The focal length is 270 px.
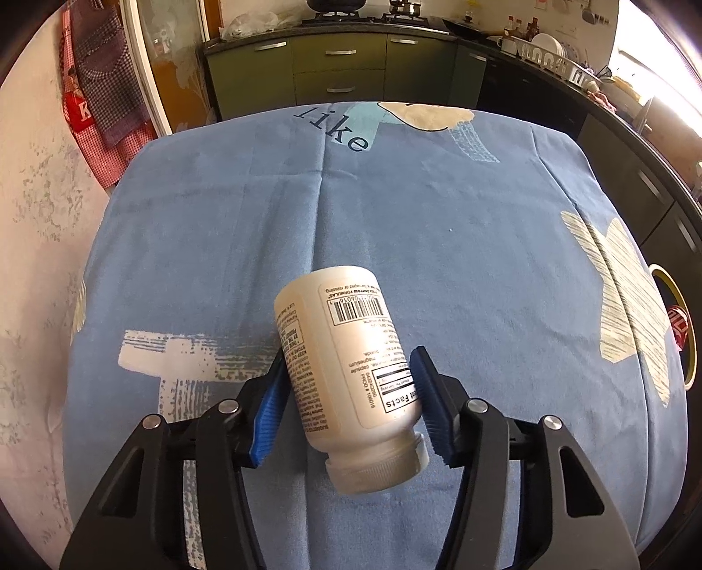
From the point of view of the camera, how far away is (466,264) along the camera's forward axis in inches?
6.45

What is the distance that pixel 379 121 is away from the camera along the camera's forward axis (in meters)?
0.237

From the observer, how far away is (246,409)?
77 mm

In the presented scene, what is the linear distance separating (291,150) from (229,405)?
220 mm

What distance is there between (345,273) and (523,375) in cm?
11.6

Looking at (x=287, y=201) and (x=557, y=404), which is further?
(x=287, y=201)

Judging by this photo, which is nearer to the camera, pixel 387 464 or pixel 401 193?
pixel 387 464

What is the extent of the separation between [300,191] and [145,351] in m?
0.160

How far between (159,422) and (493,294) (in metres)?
0.180

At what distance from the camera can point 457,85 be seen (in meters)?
1.065

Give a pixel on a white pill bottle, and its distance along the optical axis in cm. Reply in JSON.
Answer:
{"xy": [351, 368], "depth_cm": 8.7}

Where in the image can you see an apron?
(100, 96)

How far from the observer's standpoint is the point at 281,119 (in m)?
0.239

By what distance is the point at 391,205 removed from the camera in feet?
0.624

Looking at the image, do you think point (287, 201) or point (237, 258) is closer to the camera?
point (237, 258)

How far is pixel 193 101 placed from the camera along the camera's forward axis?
30.33 inches

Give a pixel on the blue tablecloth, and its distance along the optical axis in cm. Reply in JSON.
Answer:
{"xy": [394, 210], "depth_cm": 18.7}

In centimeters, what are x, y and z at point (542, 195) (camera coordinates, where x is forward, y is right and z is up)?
(20.8, 19.5, 9.4)

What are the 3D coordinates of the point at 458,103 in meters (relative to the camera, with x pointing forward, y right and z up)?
(1.134, 0.603, 1.015)

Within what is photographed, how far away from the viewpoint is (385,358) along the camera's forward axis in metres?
0.092
